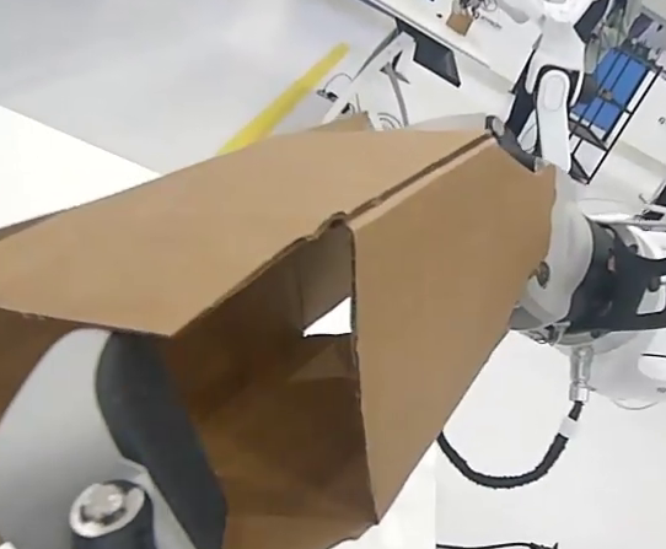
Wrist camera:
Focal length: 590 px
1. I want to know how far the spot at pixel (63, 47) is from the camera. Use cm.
272.4 centimeters
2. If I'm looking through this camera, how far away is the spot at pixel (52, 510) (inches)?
3.1 inches
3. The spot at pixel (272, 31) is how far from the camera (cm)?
440.2 centimeters
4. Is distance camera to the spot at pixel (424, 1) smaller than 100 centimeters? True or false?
False
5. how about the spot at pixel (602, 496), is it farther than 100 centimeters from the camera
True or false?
True
